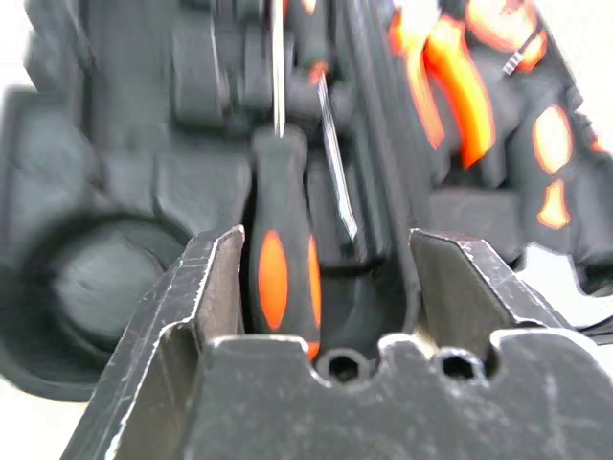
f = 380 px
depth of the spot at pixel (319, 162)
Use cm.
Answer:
17.0
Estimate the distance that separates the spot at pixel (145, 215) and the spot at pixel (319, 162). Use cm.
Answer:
7.7
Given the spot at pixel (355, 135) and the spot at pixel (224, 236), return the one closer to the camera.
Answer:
spot at pixel (224, 236)
